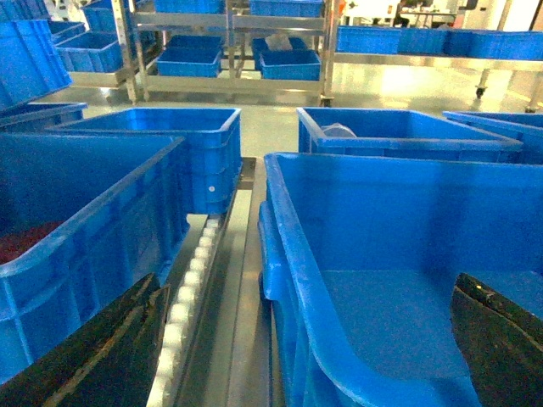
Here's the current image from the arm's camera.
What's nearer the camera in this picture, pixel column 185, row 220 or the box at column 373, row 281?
The box at column 373, row 281
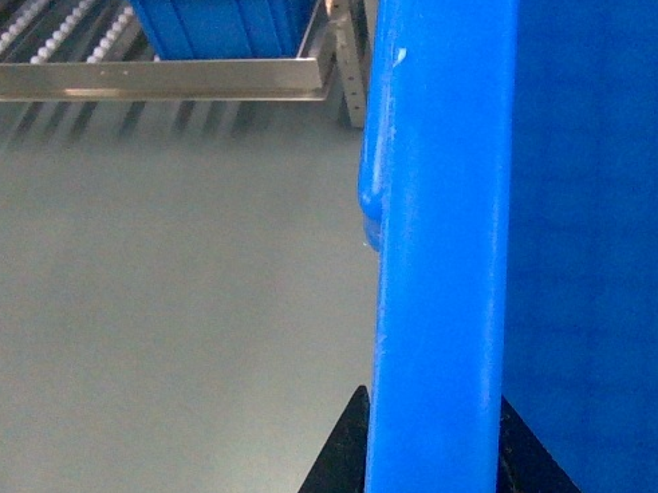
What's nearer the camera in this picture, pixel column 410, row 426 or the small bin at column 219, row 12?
Pixel column 410, row 426
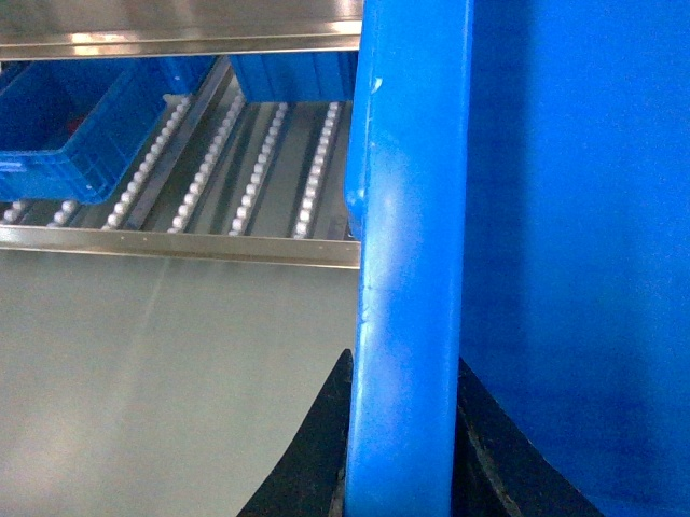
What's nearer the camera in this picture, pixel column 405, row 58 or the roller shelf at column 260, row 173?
Pixel column 405, row 58
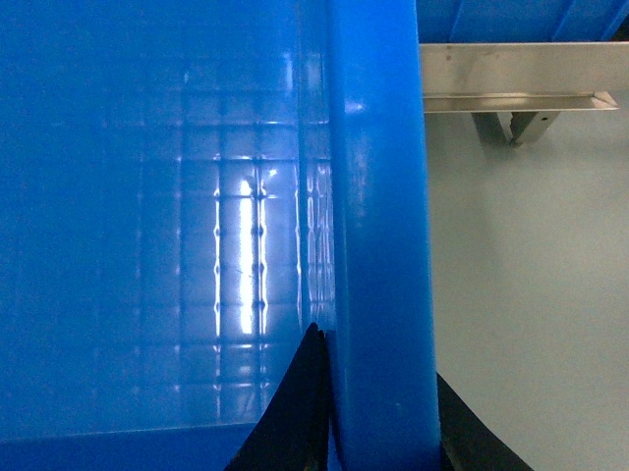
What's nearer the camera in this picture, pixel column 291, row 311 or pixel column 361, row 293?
Pixel column 361, row 293
